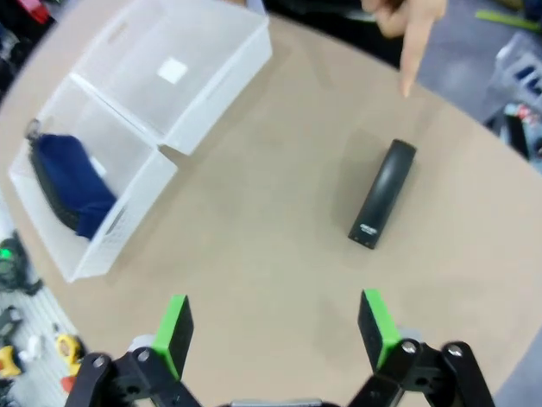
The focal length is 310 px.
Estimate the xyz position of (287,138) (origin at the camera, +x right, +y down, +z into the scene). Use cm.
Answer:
(2.1, -8.1, 38.9)

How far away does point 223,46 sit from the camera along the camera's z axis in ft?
1.450

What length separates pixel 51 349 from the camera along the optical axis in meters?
0.567

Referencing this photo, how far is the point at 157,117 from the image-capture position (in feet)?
1.459

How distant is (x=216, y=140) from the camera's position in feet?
1.353

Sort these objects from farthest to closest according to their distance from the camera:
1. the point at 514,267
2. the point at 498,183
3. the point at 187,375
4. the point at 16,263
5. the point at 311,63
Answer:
1. the point at 16,263
2. the point at 311,63
3. the point at 187,375
4. the point at 498,183
5. the point at 514,267

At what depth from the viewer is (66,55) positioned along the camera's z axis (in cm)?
56.9

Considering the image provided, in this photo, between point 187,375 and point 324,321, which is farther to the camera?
point 187,375

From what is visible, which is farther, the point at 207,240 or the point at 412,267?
the point at 207,240

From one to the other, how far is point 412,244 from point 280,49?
32.1 cm

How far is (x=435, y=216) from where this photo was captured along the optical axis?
1.074ft

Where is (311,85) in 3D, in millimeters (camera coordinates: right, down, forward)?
(53, -158, 397)

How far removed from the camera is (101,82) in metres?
0.488

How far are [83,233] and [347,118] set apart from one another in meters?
0.374

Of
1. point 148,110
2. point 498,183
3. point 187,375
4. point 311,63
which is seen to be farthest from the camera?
point 148,110

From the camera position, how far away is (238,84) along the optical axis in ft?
1.317

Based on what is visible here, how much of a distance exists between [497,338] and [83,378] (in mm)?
400

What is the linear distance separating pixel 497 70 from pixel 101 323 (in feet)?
5.560

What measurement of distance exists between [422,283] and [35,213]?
1.800 feet

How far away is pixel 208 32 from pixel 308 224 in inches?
13.72

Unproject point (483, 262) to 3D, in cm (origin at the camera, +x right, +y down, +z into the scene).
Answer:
(24.8, 6.7, 30.2)

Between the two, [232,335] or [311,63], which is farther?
[311,63]

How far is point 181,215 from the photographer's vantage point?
40.1 cm
